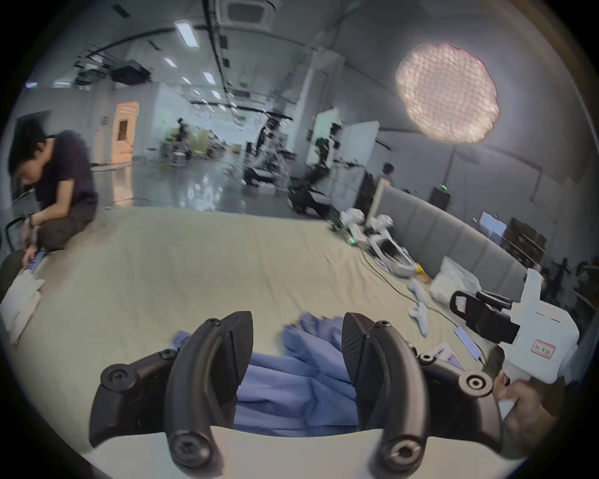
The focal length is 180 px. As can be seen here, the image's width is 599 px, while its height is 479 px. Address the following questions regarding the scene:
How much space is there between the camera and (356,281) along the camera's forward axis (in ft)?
2.08

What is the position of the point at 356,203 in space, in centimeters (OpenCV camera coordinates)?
(95.7, -61.3, 284.7)

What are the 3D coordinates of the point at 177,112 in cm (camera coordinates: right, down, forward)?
(-426.8, -448.6, 411.3)

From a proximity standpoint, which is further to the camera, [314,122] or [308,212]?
[314,122]

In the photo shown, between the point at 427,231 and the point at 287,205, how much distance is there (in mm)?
2448

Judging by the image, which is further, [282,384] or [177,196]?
[177,196]

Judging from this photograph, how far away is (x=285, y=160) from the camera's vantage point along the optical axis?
3.73m

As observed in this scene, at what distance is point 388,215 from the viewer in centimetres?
109.5

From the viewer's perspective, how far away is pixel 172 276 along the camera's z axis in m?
0.41

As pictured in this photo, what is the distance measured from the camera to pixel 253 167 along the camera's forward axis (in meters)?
3.64

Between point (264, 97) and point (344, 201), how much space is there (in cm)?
570.4

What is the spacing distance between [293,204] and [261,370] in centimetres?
260.7

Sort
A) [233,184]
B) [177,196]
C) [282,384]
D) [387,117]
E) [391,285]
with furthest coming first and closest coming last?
[387,117] > [233,184] > [177,196] > [391,285] > [282,384]

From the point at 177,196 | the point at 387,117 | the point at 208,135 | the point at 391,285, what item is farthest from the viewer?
the point at 387,117

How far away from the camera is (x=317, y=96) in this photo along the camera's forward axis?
4.56 metres

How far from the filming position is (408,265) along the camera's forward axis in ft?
2.41

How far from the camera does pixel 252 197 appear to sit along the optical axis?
3.01 metres

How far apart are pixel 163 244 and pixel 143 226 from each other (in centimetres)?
19.3

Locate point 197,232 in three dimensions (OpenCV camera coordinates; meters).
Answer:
(-0.414, -0.030, 0.642)

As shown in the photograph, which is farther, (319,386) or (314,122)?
(314,122)

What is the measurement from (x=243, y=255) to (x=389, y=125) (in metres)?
8.39

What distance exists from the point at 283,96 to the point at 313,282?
7515 millimetres

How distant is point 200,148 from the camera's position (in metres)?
4.98
